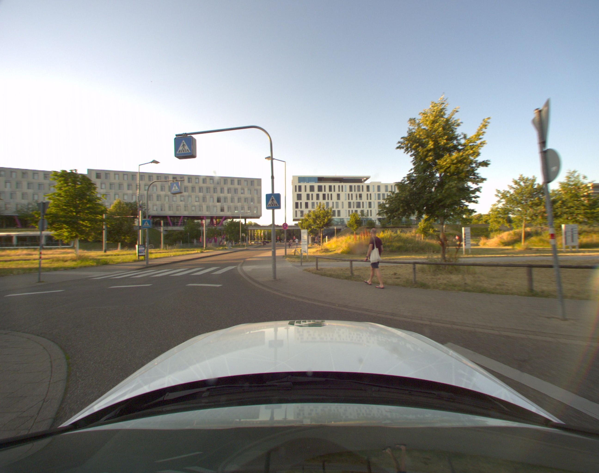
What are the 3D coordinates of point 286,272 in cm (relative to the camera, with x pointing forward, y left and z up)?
(1048, 79, -174)

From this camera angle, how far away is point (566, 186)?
931 inches

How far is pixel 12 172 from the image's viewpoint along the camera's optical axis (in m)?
77.3

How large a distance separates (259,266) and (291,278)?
497 cm

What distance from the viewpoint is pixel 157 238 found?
6852 centimetres

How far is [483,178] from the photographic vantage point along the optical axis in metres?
7.65

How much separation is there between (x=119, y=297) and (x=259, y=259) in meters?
11.0

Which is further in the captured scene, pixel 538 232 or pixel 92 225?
pixel 538 232

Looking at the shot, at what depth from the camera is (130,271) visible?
46.3 feet

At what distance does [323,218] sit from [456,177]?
15511 millimetres

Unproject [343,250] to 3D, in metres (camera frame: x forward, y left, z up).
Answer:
(22.52, -3.96, -1.51)

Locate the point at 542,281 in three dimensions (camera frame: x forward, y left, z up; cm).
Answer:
(708, -755, -145)

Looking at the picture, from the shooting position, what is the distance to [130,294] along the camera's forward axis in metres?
7.17

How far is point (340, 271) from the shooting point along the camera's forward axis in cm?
1024

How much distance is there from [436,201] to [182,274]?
12.3 meters

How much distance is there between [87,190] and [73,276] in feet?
41.5

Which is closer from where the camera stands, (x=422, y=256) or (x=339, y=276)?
(x=339, y=276)

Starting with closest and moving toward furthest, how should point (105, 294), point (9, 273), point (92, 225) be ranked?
point (105, 294)
point (9, 273)
point (92, 225)

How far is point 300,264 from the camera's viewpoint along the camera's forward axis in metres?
13.5

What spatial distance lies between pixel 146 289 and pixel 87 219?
63.4 feet

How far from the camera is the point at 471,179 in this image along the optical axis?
27.9 ft

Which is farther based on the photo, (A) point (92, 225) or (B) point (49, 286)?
(A) point (92, 225)

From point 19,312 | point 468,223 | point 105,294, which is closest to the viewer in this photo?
point 19,312
